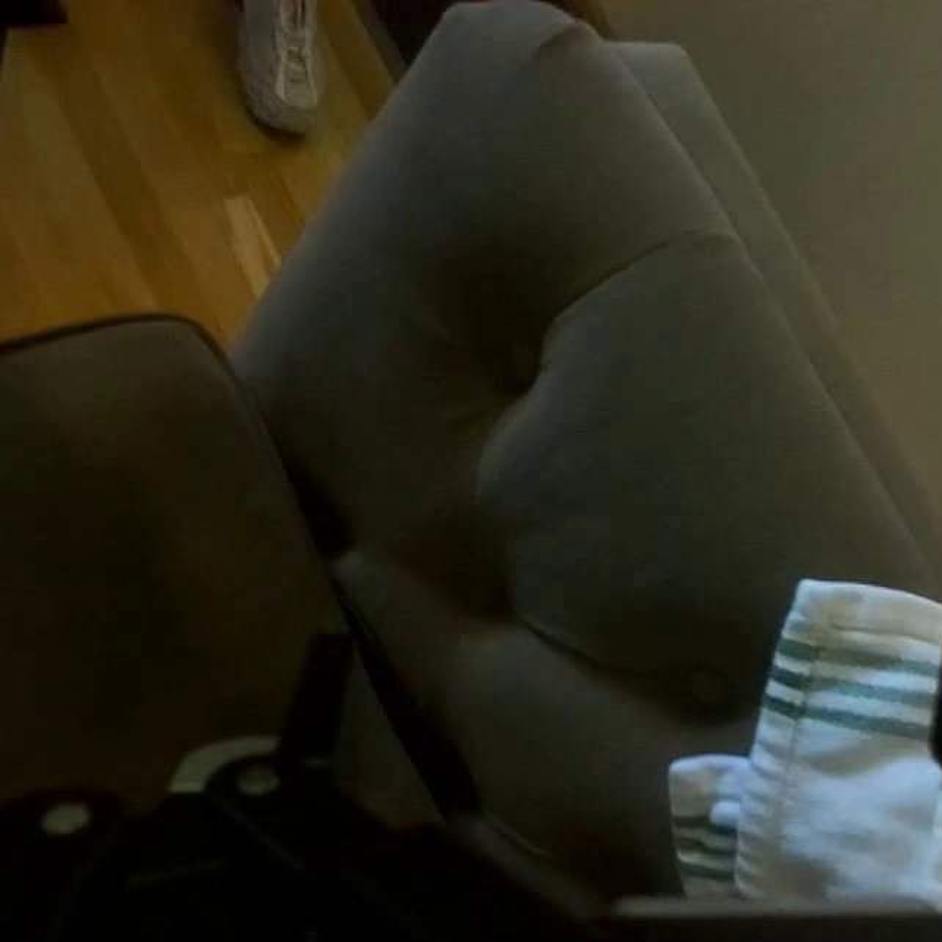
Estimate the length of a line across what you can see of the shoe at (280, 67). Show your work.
True span ≈ 10.5 cm
Edge pixels: (239, 67), (322, 67)
Span in the image = 322 - 239 = 83 px
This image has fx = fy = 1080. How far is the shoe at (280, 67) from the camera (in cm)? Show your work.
Distance from the camera = focal length * true span / span in the image = 1080 * 10.5 / 83 = 136.6 cm
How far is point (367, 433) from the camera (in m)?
0.562
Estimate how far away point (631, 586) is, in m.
0.457
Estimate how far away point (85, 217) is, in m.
1.179
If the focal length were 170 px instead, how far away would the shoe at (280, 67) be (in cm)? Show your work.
Distance from the camera = focal length * true span / span in the image = 170 * 10.5 / 83 = 21.5 cm
